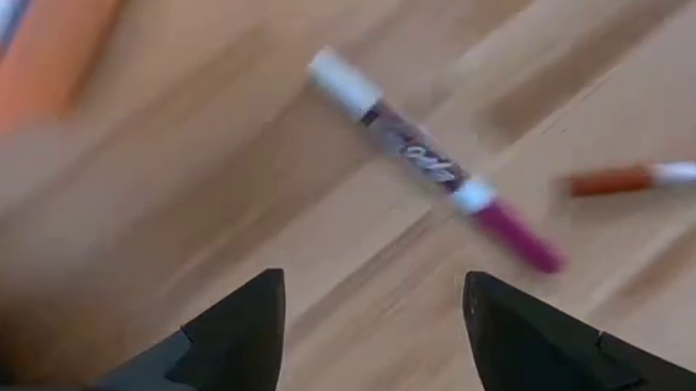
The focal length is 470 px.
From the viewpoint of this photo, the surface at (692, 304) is 25 centimetres away.
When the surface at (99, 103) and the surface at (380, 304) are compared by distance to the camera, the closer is the surface at (99, 103).
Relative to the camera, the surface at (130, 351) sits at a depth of 18 centimetres.
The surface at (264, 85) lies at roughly 19 centimetres from the camera.
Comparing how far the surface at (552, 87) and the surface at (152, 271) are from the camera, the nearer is the surface at (152, 271).
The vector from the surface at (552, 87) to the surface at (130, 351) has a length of 22 centimetres.
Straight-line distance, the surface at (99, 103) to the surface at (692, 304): 30 centimetres.
